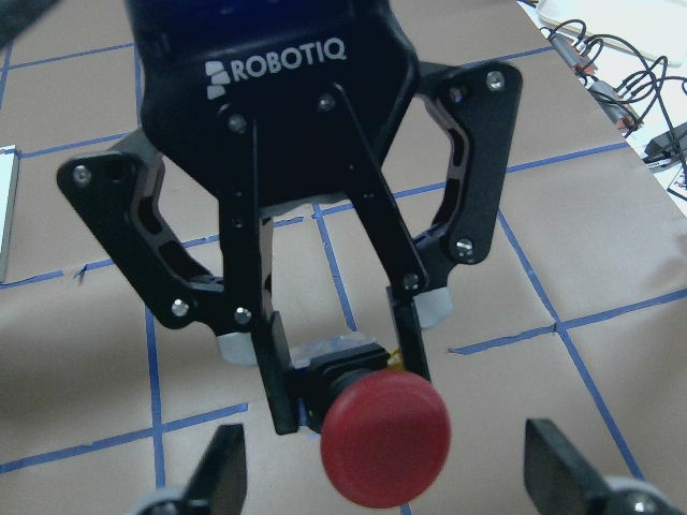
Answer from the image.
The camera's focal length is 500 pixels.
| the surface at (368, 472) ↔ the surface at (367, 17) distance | 131mm. |
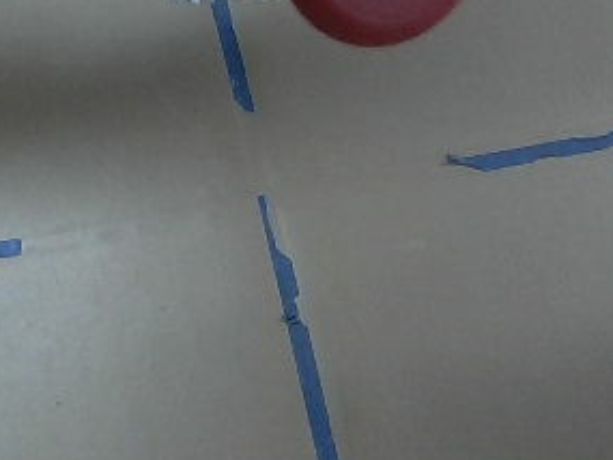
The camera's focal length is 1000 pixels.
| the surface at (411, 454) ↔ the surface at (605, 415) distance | 95mm. |
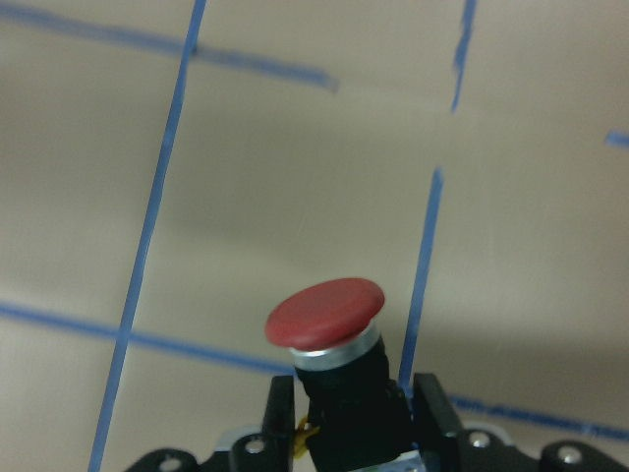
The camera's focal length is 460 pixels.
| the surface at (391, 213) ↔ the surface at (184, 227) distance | 173mm. |
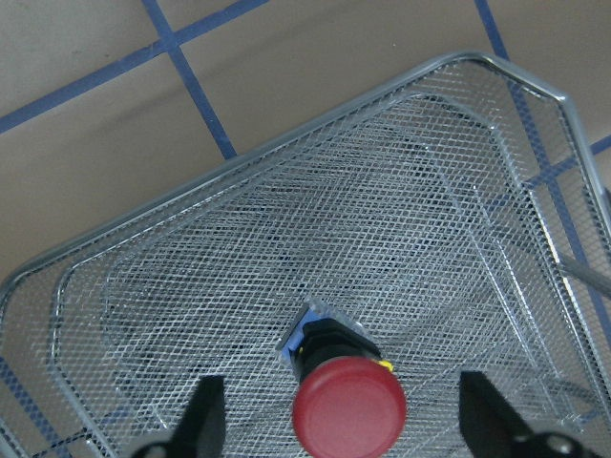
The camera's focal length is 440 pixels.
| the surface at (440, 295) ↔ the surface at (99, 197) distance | 269mm. |
